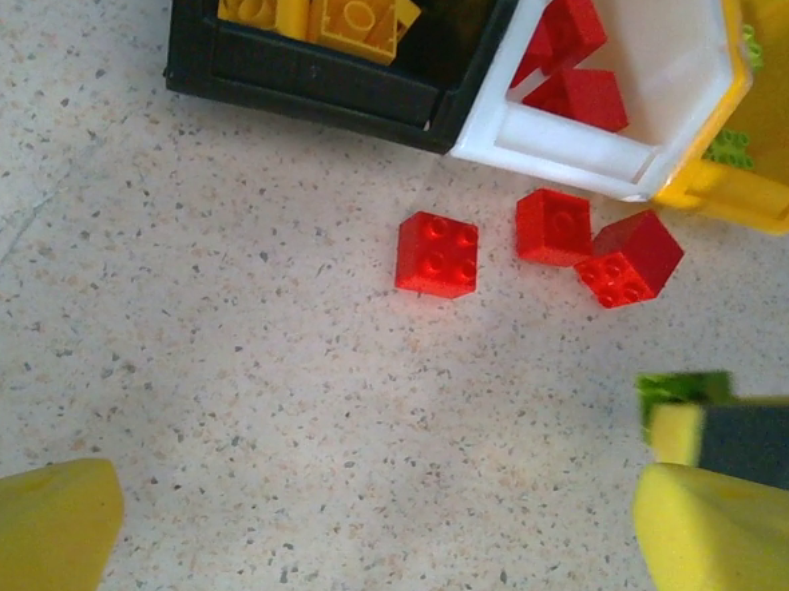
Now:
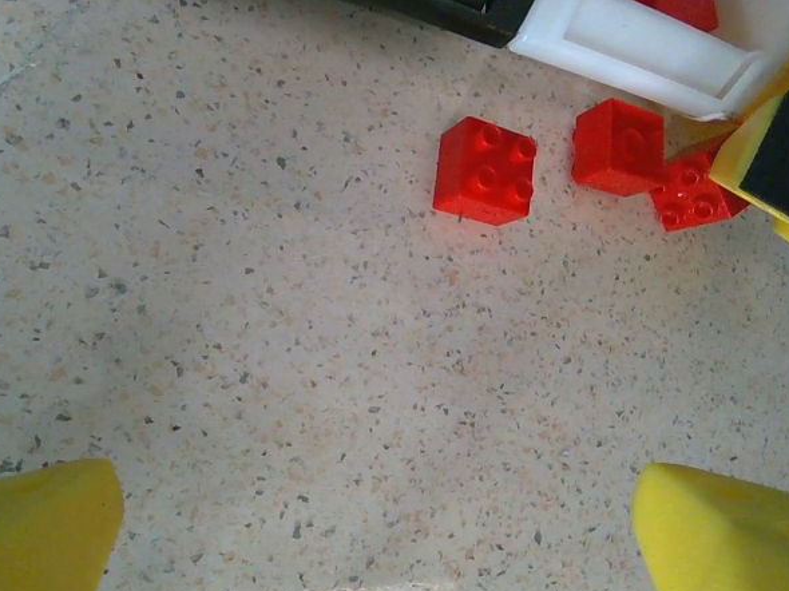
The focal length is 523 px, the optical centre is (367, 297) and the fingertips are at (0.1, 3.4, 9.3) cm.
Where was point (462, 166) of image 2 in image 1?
[415, 252]
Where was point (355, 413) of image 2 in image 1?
[332, 468]
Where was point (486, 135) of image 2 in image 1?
[434, 227]
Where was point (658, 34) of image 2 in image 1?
[574, 137]
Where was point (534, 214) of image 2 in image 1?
[484, 287]
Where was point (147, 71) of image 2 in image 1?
[152, 188]
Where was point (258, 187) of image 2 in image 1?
[245, 278]
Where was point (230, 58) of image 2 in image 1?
[220, 173]
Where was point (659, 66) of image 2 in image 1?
[580, 161]
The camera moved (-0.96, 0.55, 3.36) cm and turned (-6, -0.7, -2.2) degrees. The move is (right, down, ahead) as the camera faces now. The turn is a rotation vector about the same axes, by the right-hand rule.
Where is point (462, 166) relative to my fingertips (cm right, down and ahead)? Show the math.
Same point in image 1: (415, 252)
Lens distortion: small
Corrected for the turn = (415, 252) rotated by (6, 0.7, 2.2) degrees = (425, 198)
Disparity in x = 425 − 462 = -37 px
Pixels from centre = 425 − 367 = 58 px
Depth = (focal length × move right − pixels from centre × move ahead) ÷ disparity = (523 × (-0.96) − 58 × 3.36) ÷ (-37) = (-502.08 − 194.88) ÷ (-37) = -696.96 ÷ (-37) = 18.8 cm
Right of the camera = (x − centre x) × depth ÷ focal length = (462 − 367) × 18.8 ÷ 523 = 3.4 cm
Down from the camera = (y − centre y) × depth ÷ focal length = (166 − 297) × 18.8 ÷ 523 = -4.7 cm
From the fingertips = (right, down, depth) − fingertips = (3.4, -4.7, 18.8) − (0.1, 3.4, 9.3) = (3.3, -8.1, 9.5) cm
Would closing now pinch that exact spot? no
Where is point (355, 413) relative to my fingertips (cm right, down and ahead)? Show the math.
Same point in image 1: (332, 468)
Lens distortion: small
Corrected for the turn = (332, 468) rotated by (6, 0.7, 2.2) degrees = (334, 408)
Disparity in x = 334 − 355 = -21 px
Pixels from centre = 334 − 367 = -33 px
Depth = (focal length × move right − pixels from centre × move ahead) ÷ disparity = (523 × (-0.96) − (-33) × 3.36) ÷ (-21) = (-502.08 − (-110.88)) ÷ (-21) = -391.2 ÷ (-21) = 18.6 cm
Right of the camera = (x − centre x) × depth ÷ focal length = (355 − 367) × 18.6 ÷ 523 = -0.4 cm
Down from the camera = (y − centre y) × depth ÷ focal length = (413 − 297) × 18.6 ÷ 523 = 4.1 cm
From the fingertips = (right, down, depth) − fingertips = (-0.4, 4.1, 18.6) − (0.1, 3.4, 9.3) = (-0.5, 0.7, 9.3) cm
Would closing now pinch that exact spot? no
